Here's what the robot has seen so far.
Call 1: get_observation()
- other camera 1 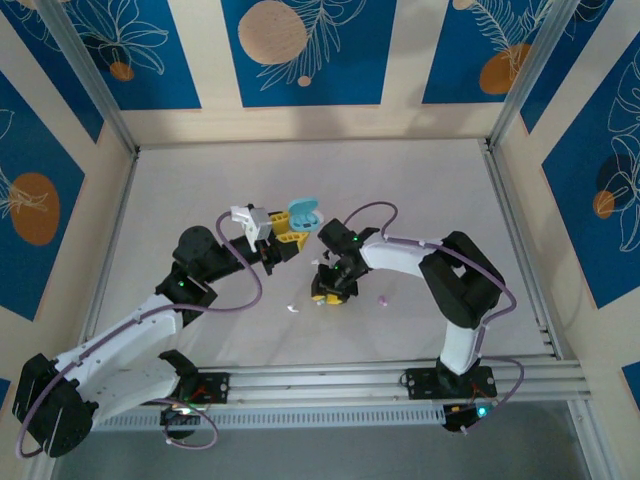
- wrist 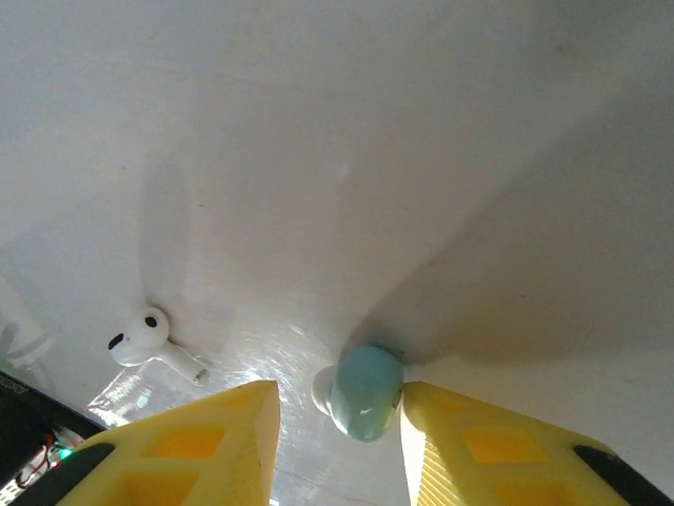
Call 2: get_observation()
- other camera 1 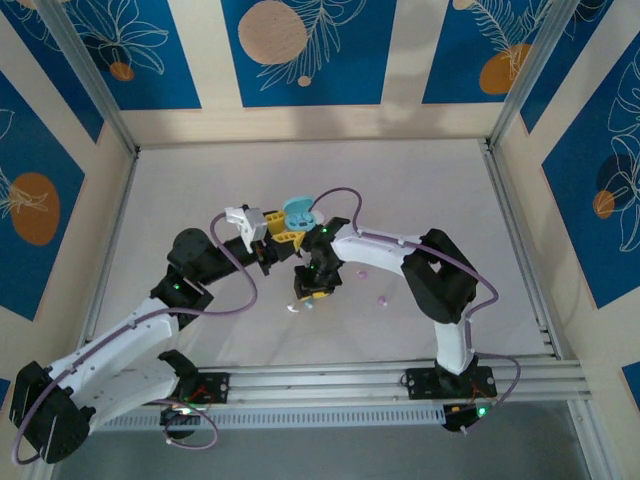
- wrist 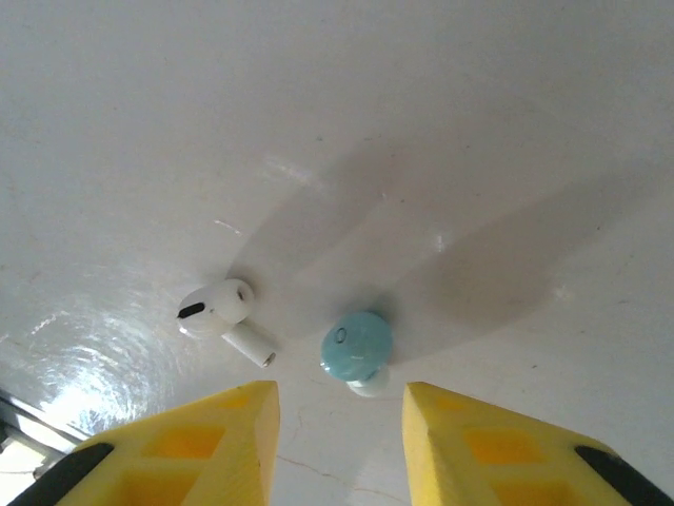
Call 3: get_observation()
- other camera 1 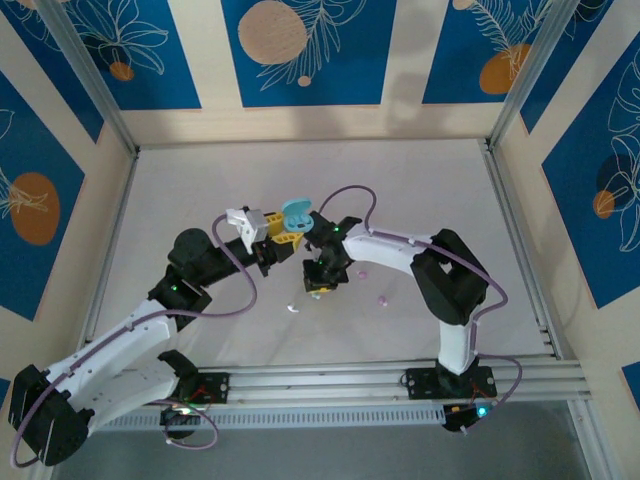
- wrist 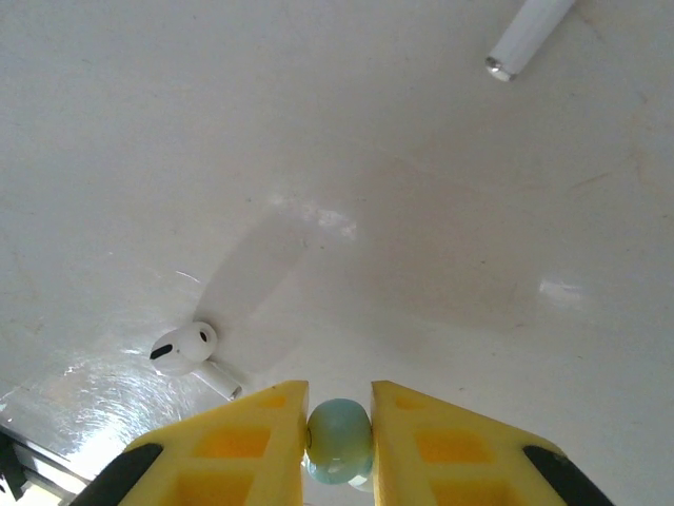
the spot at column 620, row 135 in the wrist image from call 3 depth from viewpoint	3 inches
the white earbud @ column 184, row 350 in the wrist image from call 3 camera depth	5 inches
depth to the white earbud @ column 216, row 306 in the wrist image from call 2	5 inches
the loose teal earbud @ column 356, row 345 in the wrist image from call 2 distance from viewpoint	4 inches
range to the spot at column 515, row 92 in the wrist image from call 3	3 inches
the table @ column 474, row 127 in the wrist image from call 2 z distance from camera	3 inches
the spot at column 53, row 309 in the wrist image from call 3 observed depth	7 inches
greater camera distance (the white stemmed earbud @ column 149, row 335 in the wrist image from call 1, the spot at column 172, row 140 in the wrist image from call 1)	The white stemmed earbud @ column 149, row 335 in the wrist image from call 1
